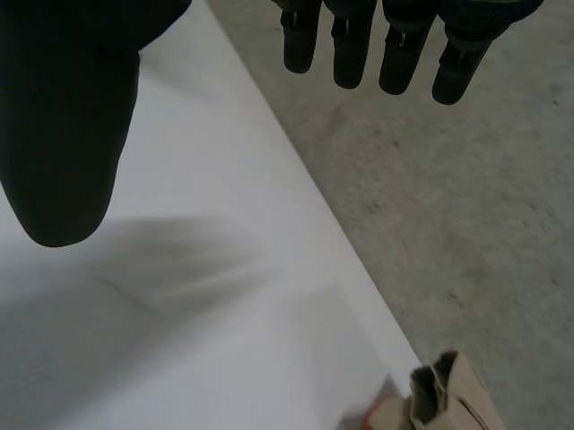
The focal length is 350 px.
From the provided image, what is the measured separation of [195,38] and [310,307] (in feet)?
1.56

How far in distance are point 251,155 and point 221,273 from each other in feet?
0.79

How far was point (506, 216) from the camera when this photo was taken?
563 mm

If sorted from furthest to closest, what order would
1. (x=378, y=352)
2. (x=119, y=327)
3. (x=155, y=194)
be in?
(x=378, y=352)
(x=155, y=194)
(x=119, y=327)

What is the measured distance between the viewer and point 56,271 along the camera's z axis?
187mm

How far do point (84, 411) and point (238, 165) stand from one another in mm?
319

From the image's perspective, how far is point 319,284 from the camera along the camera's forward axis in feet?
1.46

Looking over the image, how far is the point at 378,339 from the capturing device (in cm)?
50.8

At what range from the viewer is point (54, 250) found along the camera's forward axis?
0.630ft

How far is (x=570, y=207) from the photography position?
52.6 centimetres

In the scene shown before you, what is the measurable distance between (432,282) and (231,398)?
479mm

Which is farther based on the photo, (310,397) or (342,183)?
(342,183)

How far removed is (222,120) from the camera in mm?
480

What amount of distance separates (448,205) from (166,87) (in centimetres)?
47.7

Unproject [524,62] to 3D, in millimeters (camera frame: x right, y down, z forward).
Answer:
(377, -235, 548)

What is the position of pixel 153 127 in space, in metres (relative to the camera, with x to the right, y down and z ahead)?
(-0.124, -0.080, 0.335)

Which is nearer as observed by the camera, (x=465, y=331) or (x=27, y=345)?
(x=27, y=345)

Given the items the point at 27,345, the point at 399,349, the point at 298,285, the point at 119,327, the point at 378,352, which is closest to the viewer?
the point at 27,345

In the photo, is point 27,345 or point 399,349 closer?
point 27,345

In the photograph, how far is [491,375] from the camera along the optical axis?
575 millimetres

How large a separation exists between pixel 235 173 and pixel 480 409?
12.83 inches

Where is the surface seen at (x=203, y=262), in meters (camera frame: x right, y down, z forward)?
(-0.065, 0.040, 0.286)

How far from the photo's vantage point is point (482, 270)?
578 millimetres
